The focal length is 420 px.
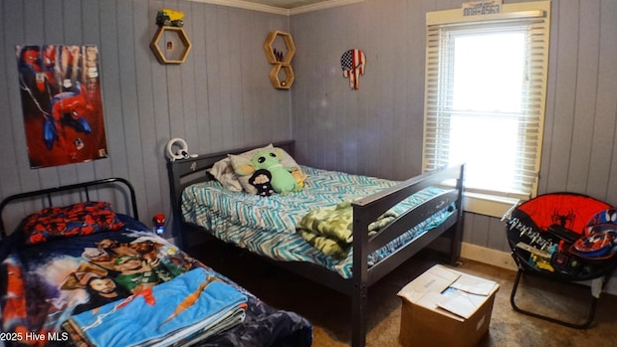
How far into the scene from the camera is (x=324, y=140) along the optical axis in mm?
4047

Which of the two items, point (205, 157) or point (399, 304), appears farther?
point (205, 157)

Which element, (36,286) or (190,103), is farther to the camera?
(190,103)

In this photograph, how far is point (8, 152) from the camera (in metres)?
2.62

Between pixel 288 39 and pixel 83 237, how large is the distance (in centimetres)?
255

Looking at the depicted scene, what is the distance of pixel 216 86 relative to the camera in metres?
3.62

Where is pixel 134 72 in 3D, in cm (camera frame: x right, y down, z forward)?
(-130, -76, 312)

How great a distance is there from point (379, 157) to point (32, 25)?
8.90 ft

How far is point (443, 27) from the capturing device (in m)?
3.12

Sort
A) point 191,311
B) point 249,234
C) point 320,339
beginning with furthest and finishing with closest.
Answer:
point 249,234 → point 320,339 → point 191,311

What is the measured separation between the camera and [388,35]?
135 inches

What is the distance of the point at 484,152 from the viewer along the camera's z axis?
123 inches

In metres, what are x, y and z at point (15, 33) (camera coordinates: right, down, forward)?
(-1.81, -0.87, 2.58)

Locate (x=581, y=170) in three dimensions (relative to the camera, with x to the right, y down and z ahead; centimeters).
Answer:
(179, -2, 272)

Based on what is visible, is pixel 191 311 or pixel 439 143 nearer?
pixel 191 311

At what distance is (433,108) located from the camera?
3283 mm

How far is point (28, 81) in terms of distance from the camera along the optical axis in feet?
8.69

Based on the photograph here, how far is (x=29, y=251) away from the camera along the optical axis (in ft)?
7.76

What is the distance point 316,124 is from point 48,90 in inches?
88.5

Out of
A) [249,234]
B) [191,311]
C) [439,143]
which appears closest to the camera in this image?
[191,311]

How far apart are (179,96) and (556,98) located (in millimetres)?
2770

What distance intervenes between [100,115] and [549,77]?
3096mm

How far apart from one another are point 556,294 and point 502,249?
0.48 metres
